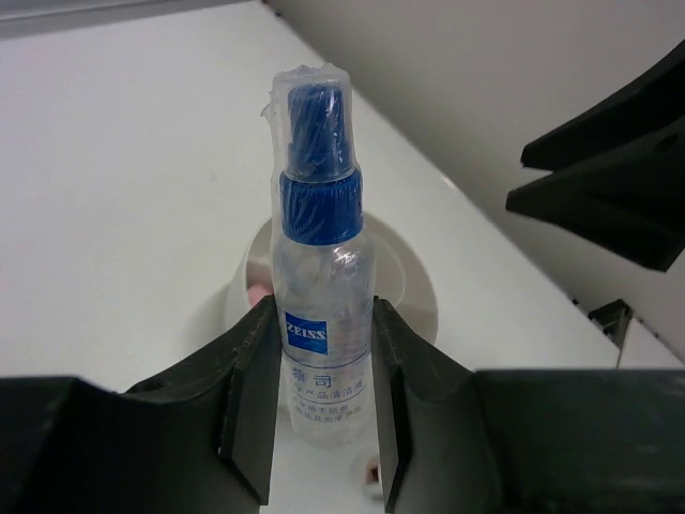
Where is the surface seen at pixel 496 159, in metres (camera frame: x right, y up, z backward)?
(0.210, 0.138, -0.587)

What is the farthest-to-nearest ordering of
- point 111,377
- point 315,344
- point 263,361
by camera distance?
point 111,377
point 315,344
point 263,361

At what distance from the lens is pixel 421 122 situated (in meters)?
0.623

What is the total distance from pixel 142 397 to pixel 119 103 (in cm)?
42.4

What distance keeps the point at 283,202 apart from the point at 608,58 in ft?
1.659

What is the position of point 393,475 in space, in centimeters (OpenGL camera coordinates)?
(1.0, -4.5, -8.7)

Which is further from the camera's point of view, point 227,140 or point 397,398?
point 227,140

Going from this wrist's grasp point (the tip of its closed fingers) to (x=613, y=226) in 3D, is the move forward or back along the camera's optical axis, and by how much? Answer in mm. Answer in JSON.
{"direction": "forward", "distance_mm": 53}

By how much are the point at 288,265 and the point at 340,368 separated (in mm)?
41

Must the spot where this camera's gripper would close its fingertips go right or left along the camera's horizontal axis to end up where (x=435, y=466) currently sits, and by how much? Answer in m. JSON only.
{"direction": "right", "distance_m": 0.019}

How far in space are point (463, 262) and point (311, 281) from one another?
0.412 m

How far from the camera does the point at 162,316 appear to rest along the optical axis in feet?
1.053

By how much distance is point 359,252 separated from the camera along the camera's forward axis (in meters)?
0.124

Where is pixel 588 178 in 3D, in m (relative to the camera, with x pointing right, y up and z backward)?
(0.112, 0.037, -0.193)

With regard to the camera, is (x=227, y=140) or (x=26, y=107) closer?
(x=26, y=107)

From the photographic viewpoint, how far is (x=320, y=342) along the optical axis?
0.431 ft

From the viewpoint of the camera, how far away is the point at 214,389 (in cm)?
7.2

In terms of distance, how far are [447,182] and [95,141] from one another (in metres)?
0.415

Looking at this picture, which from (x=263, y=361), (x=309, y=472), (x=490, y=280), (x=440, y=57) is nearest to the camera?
(x=263, y=361)

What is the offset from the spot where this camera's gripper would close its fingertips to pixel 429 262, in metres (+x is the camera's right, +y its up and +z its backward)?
(0.101, 0.013, -0.329)

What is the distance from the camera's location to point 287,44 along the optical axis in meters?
0.573

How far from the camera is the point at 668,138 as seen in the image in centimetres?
16.8

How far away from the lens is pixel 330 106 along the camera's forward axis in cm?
10.4

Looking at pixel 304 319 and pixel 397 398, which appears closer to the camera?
pixel 397 398

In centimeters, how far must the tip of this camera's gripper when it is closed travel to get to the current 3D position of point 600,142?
18.2

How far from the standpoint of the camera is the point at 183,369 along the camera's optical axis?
0.283 ft

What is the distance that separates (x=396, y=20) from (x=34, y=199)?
0.484 metres
